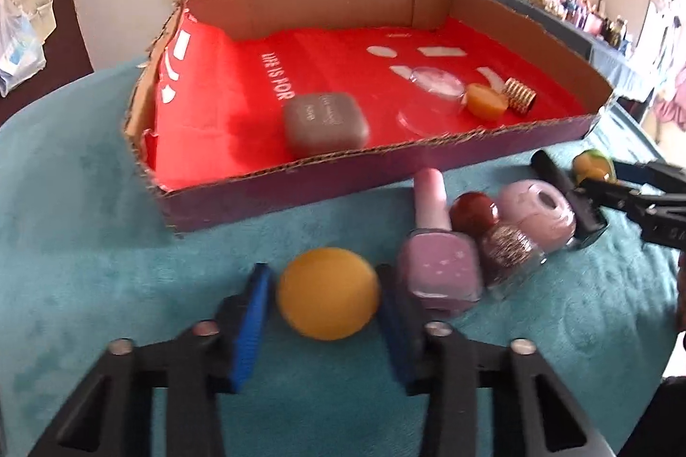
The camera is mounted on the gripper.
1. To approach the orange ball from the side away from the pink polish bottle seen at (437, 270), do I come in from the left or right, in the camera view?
left
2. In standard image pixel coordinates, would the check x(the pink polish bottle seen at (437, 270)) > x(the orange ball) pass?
yes
